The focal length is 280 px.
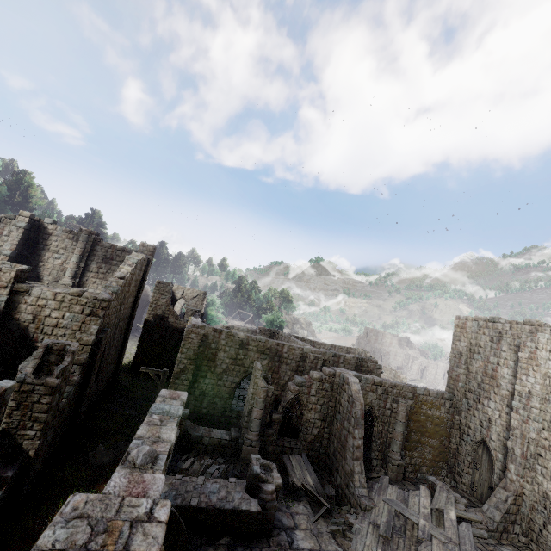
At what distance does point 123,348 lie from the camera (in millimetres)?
24516

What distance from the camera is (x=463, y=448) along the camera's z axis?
63.6 ft

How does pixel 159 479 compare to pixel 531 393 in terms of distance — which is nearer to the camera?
pixel 159 479

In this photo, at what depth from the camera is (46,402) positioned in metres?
10.6

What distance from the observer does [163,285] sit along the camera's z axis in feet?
107

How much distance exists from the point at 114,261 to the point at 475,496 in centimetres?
3259

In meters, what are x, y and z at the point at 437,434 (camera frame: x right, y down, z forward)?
(11.70, 11.45, 19.86)

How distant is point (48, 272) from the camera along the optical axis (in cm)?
2341

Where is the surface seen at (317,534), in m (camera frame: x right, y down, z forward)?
(1.83, 11.31, 12.05)

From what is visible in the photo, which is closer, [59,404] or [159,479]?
[159,479]

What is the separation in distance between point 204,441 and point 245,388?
14.1 metres

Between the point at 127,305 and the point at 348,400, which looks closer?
the point at 348,400

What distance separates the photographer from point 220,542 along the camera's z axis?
10.5 metres

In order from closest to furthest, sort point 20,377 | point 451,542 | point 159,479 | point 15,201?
point 159,479
point 20,377
point 451,542
point 15,201

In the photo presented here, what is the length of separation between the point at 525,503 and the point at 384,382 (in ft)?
29.0

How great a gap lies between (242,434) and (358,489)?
271 inches

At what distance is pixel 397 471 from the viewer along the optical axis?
18156 mm

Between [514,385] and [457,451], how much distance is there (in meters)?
6.56

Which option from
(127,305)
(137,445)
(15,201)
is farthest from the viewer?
(15,201)

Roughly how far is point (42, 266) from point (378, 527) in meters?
29.2

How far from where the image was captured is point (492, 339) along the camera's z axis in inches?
756

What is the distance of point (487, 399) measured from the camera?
61.0 feet

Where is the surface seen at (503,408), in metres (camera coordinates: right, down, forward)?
(14.49, 8.46, 17.53)
